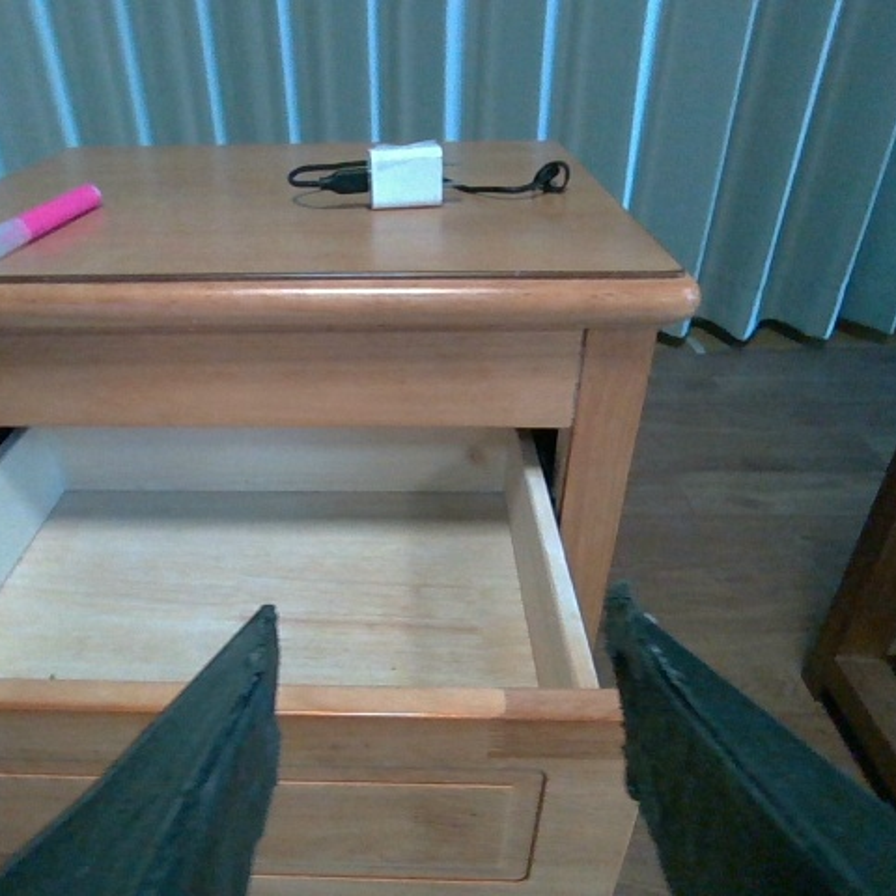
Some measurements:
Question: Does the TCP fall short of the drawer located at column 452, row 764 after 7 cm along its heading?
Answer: yep

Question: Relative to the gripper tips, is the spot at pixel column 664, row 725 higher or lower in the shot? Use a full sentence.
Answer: In the shot, the spot at pixel column 664, row 725 appears lower than the gripper tips.

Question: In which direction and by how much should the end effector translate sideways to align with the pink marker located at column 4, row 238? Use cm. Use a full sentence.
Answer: The sideways correction needed to align the end effector with the pink marker located at column 4, row 238 is 21.3 cm to the left.

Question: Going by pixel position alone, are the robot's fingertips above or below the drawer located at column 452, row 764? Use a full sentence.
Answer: In the photo, the robot's fingertips are above the drawer located at column 452, row 764.

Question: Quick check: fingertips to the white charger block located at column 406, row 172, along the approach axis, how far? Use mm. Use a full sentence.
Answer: The approach-axis offset between the TCP and the white charger block located at column 406, row 172 is 431 mm.

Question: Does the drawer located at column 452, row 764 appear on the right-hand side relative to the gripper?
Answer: yep

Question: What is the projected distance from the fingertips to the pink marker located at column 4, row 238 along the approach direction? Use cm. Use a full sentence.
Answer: The remaining forward travel before the fingers are even with the pink marker located at column 4, row 238 is 33.7 cm.

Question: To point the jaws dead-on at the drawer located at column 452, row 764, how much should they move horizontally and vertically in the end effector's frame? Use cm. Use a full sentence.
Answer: The gripper should go 2.1 cm to the right and 16.2 cm down.

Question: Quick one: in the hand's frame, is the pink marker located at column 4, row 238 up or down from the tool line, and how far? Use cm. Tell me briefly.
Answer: Shift 3.0 cm down.

